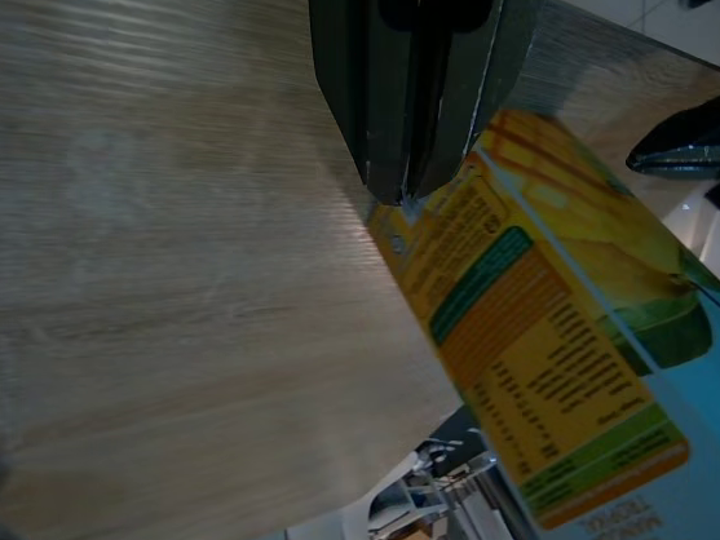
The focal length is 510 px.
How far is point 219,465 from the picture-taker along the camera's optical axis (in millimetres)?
402

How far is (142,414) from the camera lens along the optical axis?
292mm

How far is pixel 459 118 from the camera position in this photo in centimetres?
7.6

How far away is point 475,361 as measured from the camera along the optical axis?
0.569ft

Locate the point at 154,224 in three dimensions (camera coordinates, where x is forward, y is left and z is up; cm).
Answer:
(18.8, 7.5, 1.7)

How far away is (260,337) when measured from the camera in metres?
0.280

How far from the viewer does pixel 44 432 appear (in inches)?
10.43

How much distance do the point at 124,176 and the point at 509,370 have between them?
0.139m

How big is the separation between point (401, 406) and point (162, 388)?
10.08 inches

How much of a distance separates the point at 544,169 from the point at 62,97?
0.523 feet

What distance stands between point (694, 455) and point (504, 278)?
0.070 meters

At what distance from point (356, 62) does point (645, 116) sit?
0.854 feet

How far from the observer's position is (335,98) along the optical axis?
3.04 inches

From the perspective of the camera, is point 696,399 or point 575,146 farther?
point 575,146

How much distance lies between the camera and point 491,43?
6.8 cm

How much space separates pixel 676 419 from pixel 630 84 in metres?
0.181

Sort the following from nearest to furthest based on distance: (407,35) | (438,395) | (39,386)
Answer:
(407,35), (39,386), (438,395)

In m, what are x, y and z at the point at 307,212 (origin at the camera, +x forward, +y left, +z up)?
(0.220, 0.023, 0.025)

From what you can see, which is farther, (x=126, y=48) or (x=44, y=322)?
(x=44, y=322)

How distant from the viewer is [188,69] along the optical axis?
147 millimetres

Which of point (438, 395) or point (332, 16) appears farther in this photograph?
point (438, 395)

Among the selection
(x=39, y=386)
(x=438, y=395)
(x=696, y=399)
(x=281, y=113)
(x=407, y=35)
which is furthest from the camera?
(x=438, y=395)

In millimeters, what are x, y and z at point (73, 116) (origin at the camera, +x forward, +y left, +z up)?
(144, 81, 43)
